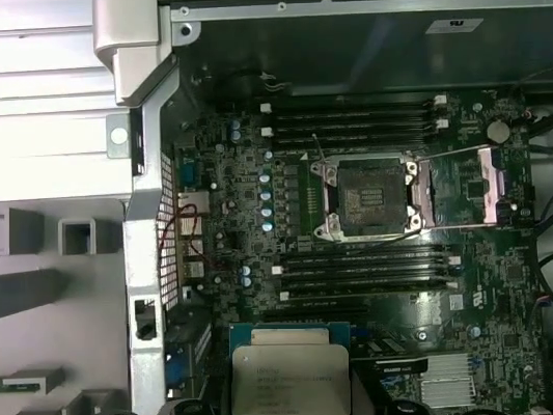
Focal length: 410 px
How far off is pixel (531,234) from the chip at (291,395)?
[A] 65.1cm [B] 30.4cm

B

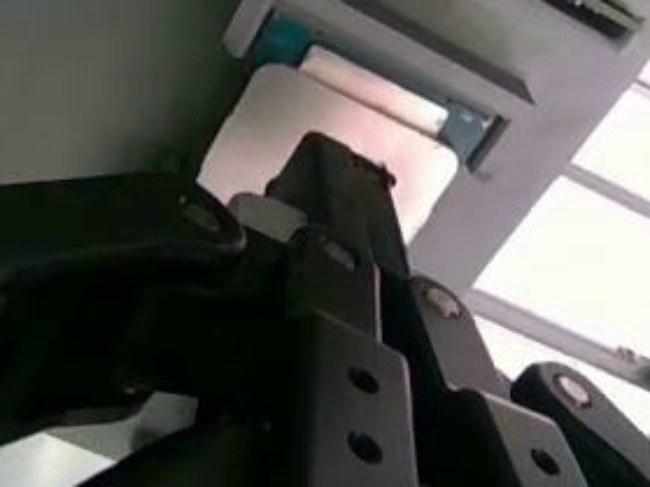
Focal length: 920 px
How far off is the cpu at (318,120) from pixel (439,413)?
[A] 3.5cm [B] 7.6cm

B

